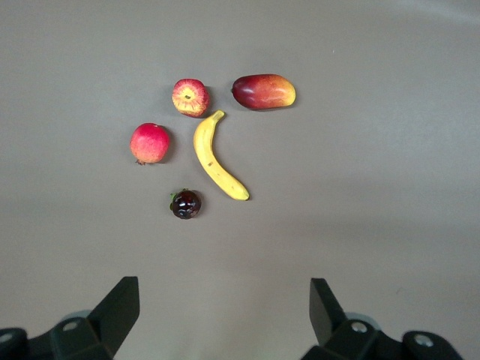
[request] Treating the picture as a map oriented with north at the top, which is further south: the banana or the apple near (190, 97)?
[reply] the banana
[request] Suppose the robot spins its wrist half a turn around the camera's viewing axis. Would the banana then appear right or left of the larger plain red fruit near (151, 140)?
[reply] left
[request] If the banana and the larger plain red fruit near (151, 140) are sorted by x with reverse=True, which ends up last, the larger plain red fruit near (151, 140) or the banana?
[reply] the larger plain red fruit
